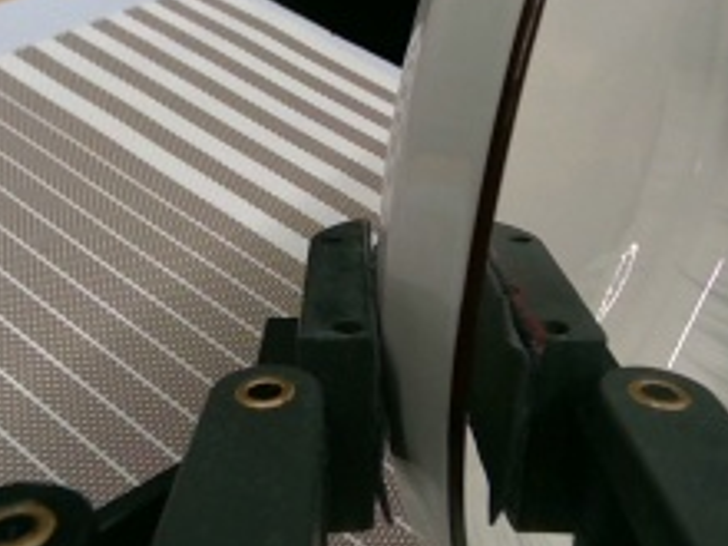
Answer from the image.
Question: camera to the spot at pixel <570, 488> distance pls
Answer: 75 mm

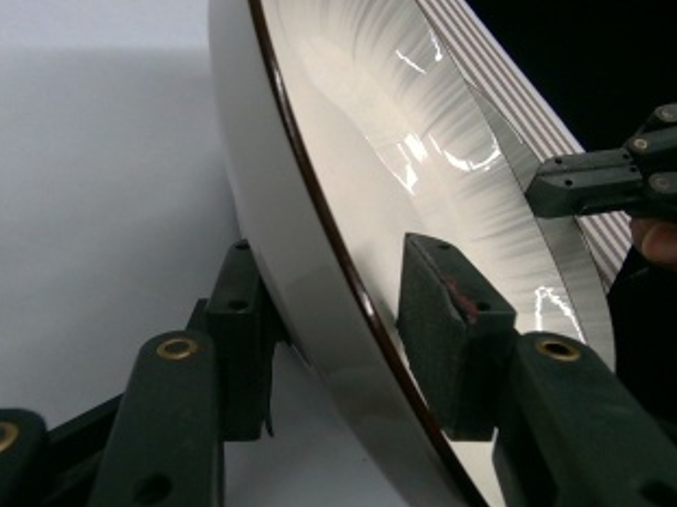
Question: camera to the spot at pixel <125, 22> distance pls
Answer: 177 mm

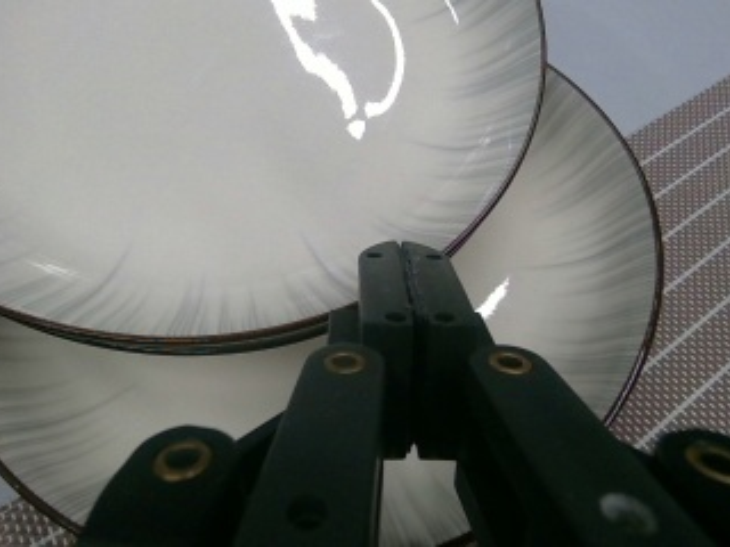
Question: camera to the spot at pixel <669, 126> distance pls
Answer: 190 mm

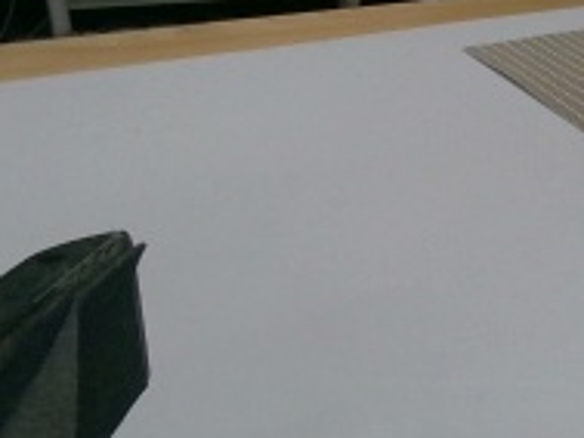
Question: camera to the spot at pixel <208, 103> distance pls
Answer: 382 mm

